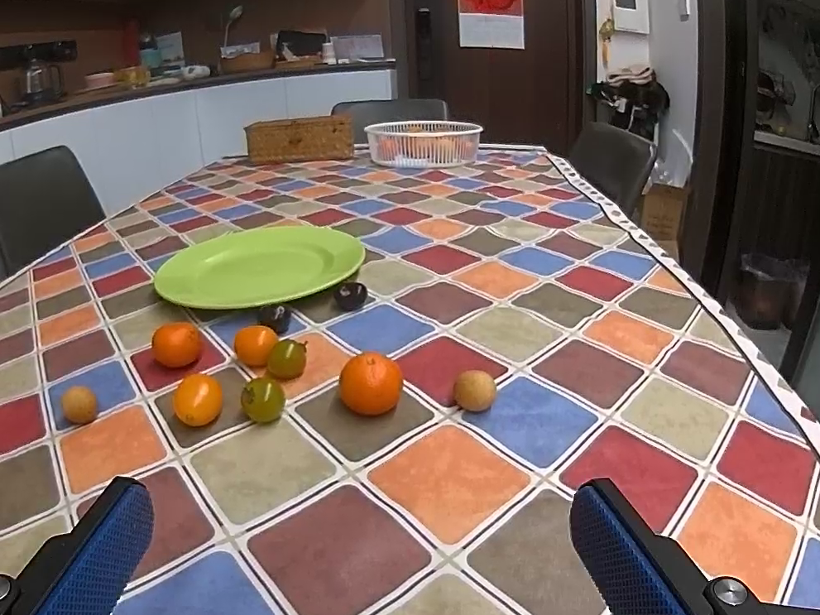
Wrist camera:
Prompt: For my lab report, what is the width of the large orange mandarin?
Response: 39 mm

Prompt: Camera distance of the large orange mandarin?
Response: 298 mm

